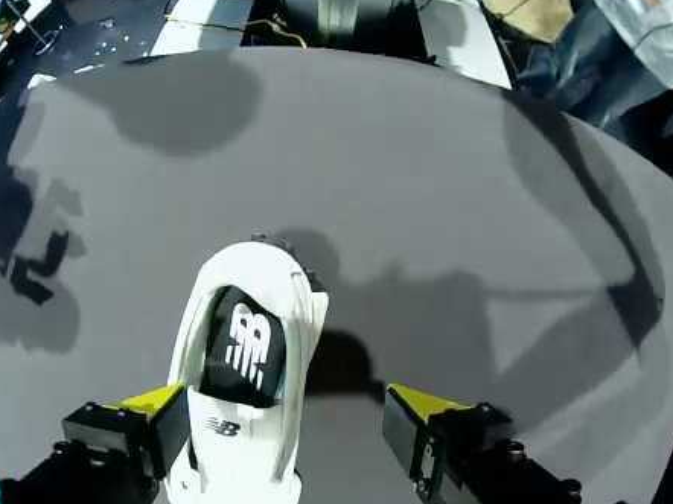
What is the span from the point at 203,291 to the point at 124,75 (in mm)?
328

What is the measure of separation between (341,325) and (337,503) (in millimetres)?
170

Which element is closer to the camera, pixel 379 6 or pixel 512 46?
pixel 379 6

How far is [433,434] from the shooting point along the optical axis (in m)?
0.071

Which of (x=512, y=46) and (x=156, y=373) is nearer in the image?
(x=156, y=373)

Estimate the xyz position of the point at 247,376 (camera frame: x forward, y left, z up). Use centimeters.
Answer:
(21.0, 6.2, -8.8)

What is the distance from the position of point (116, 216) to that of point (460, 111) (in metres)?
0.370

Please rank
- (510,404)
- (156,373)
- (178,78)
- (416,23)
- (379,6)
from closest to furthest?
(156,373)
(510,404)
(178,78)
(379,6)
(416,23)

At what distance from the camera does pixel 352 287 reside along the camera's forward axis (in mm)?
266

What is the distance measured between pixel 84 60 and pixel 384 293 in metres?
1.972

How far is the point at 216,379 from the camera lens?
0.210 m

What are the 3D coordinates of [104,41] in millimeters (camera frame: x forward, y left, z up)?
(1154, 1234, 1221)

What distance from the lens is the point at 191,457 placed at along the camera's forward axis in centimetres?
16.7

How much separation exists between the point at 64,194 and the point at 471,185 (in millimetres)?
428

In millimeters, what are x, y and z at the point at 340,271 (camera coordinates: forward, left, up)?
(267, -3, -16)

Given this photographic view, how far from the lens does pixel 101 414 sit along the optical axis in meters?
0.057

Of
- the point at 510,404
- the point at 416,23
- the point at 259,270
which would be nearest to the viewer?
the point at 259,270

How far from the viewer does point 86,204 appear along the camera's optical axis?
256 mm

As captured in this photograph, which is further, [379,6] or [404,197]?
[379,6]

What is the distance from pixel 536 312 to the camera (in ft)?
0.915

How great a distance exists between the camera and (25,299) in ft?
0.748

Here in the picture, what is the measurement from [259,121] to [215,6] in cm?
59.8

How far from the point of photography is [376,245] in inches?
10.81
